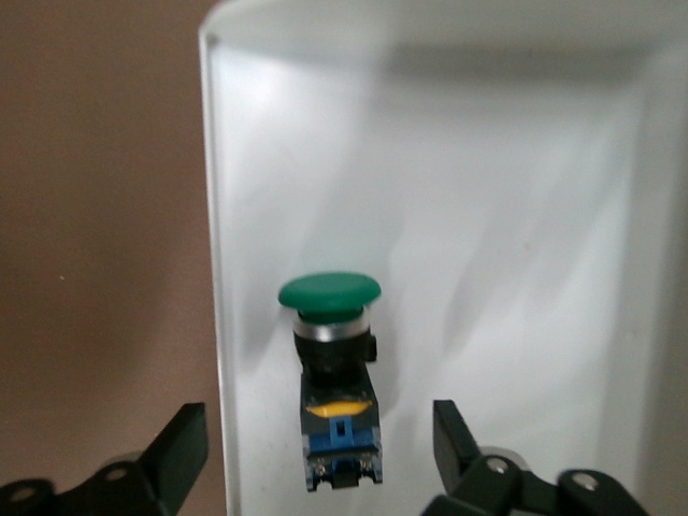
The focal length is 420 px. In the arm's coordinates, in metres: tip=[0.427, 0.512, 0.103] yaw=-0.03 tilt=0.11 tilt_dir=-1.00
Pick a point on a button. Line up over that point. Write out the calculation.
Button: pixel (330, 364)
Going straight down, the gripper lands at: (318, 358)
Offset right in the image ≈ 0.006 m
Offset up in the image ≈ -0.004 m
Image right, in the arm's axes = (cos(yaw), sin(yaw)) = (cos(-0.03), sin(-0.03)) = (1.000, -0.030)
Image up, in the arm's axes = (-sin(yaw), cos(yaw)) = (0.030, 1.000)
Move = offset right * image right + offset up * image up = 0.006 * (1.000, -0.030) + (-0.004) * (0.030, 1.000) = (0.006, -0.004) m
Target = tip + move = (0.427, 0.512) + (0.006, -0.004) = (0.433, 0.508) m
Length of the move = sqrt(0.006^2 + (-0.004)^2) = 0.007 m
Lined up before the move (within 0.02 m)? 0.007 < 0.02, so yes
